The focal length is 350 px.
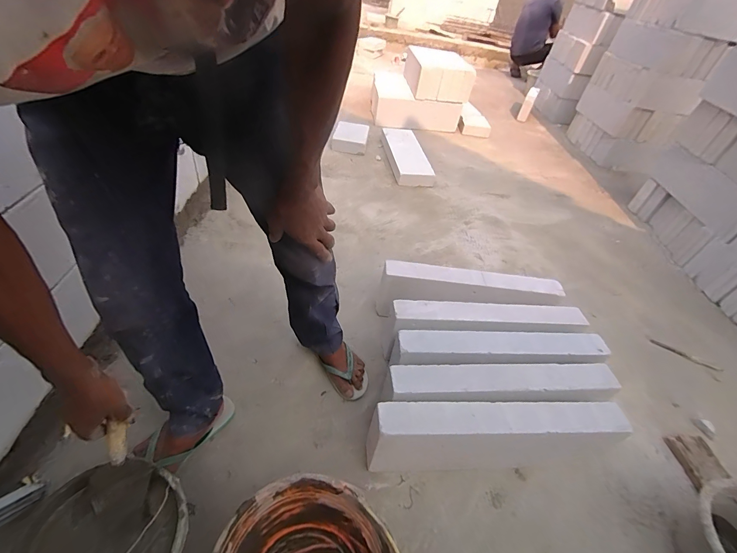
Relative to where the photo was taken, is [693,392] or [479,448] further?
[693,392]

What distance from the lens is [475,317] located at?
1.00 metres

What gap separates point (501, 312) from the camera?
1.04 m

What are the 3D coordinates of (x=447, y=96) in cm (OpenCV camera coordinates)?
(48.5, -110.6, 215.0)

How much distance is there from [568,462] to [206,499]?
87.7 cm

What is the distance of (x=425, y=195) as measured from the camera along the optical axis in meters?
1.78

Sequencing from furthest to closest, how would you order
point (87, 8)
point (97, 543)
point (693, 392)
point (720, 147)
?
point (720, 147) > point (693, 392) > point (97, 543) > point (87, 8)

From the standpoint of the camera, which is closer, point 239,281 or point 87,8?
point 87,8

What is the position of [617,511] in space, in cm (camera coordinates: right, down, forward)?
(60.2, 56.8, 84.5)

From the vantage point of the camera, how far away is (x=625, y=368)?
45.16 inches

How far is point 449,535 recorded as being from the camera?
77.9cm

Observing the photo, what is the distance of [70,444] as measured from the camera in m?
0.79

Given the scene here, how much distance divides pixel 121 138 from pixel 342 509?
2.290ft

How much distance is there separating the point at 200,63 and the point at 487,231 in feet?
4.81

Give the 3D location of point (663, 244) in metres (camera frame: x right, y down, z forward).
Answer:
(1.358, -0.148, 1.607)

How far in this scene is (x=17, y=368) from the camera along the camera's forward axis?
71.1 cm

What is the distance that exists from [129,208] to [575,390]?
96.8 cm

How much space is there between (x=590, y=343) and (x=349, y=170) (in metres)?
1.37

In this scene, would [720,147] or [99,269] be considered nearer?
[99,269]

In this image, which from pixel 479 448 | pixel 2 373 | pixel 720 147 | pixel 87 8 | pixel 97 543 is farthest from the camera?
pixel 720 147

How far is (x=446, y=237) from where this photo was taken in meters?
1.57

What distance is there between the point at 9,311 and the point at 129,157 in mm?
215

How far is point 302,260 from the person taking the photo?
2.190ft
